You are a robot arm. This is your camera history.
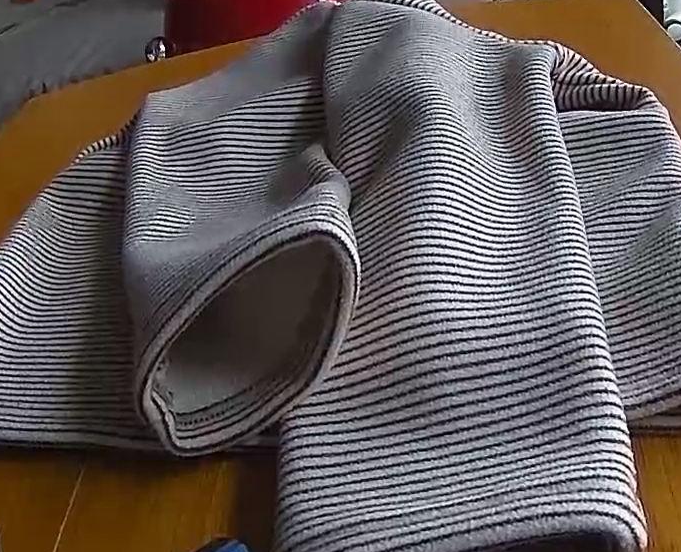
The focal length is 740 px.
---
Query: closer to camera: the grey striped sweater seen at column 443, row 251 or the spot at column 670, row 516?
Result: the spot at column 670, row 516
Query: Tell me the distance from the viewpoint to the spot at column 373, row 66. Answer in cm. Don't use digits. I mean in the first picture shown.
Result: thirty-four centimetres
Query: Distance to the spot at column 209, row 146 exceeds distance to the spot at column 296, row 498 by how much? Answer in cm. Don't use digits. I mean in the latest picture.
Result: eighteen centimetres
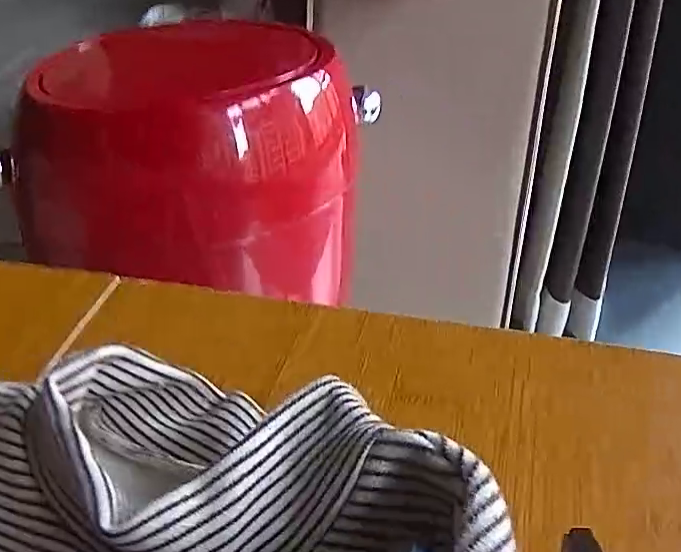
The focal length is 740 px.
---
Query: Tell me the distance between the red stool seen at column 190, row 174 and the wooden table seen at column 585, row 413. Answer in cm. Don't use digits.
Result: twenty-nine centimetres
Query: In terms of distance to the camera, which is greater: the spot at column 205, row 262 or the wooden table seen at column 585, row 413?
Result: the spot at column 205, row 262
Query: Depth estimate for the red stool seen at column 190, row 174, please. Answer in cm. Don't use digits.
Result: forty-five centimetres
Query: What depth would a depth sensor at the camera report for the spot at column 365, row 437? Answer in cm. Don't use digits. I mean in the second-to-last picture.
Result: nineteen centimetres
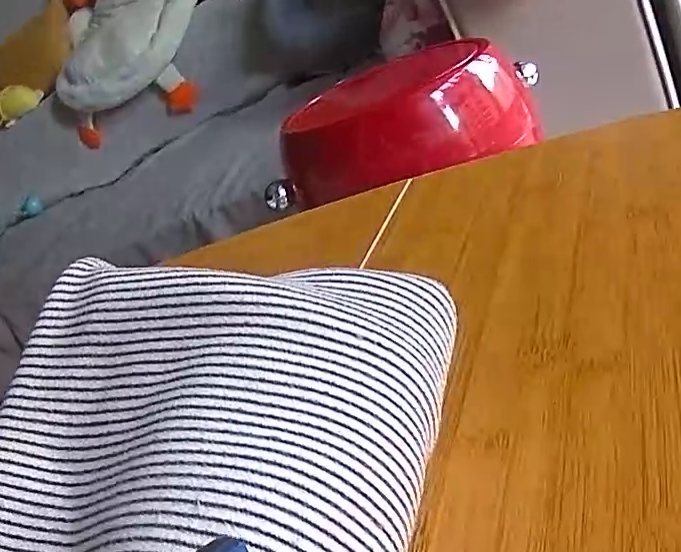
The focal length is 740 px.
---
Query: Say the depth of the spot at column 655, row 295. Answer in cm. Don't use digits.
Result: twenty-seven centimetres
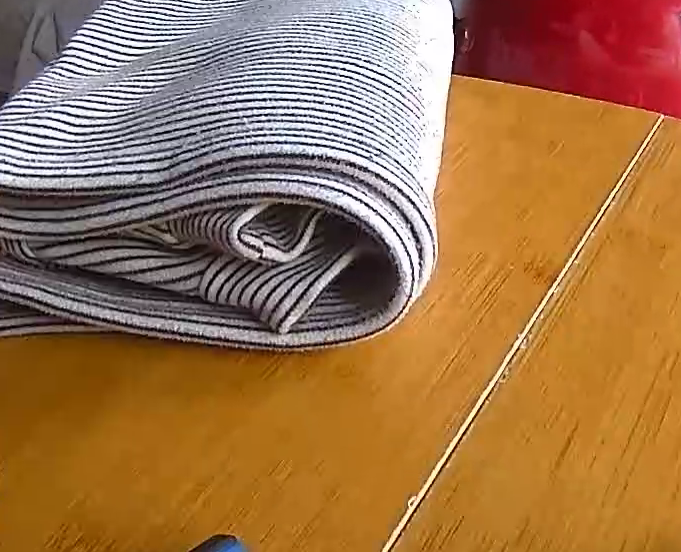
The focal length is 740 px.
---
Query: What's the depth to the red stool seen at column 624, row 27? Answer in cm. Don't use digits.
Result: forty-five centimetres
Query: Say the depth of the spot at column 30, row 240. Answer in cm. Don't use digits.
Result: twenty-three centimetres
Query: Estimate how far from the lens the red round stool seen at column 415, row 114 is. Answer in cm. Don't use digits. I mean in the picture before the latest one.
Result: sixty-five centimetres
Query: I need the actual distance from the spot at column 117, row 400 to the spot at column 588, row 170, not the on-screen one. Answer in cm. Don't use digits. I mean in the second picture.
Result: eighty-three centimetres
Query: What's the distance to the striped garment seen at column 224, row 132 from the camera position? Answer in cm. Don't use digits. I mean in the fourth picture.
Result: twenty centimetres
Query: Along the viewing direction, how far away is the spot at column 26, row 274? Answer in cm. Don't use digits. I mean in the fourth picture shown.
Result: twenty-three centimetres
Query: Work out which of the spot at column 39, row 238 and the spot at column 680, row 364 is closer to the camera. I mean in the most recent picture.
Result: the spot at column 680, row 364
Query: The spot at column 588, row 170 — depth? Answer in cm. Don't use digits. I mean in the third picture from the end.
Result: ninety-one centimetres
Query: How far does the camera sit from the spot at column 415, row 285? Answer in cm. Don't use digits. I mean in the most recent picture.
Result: nineteen centimetres
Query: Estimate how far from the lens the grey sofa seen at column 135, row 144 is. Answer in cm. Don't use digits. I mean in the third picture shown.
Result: one hundred eighty-five centimetres
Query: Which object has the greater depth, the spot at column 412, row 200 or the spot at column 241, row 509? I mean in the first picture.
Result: the spot at column 412, row 200
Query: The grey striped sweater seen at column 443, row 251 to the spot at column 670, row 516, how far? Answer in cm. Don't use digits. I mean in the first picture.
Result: eleven centimetres
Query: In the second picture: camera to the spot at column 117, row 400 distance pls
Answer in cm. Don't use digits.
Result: eighteen centimetres
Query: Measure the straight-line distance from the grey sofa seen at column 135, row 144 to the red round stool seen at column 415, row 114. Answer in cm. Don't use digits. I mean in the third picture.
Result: one hundred thirty-five centimetres
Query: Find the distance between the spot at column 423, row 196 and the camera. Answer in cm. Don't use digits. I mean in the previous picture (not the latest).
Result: forty-eight centimetres
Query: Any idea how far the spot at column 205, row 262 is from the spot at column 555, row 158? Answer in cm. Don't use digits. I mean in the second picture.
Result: fifty-three centimetres
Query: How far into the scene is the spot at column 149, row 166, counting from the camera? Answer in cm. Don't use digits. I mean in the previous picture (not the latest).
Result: one hundred fifty-five centimetres
